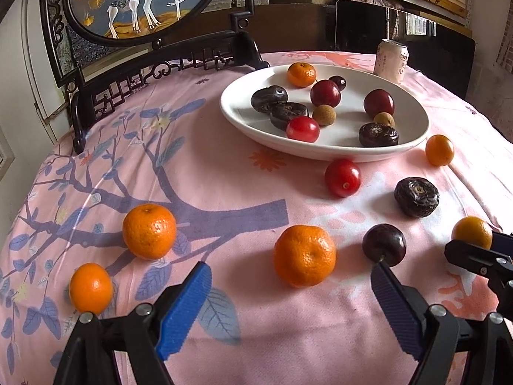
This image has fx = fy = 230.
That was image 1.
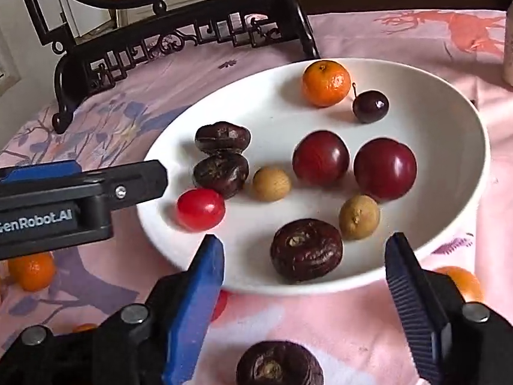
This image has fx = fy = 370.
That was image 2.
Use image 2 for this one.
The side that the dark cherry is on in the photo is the right.
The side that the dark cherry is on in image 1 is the right.
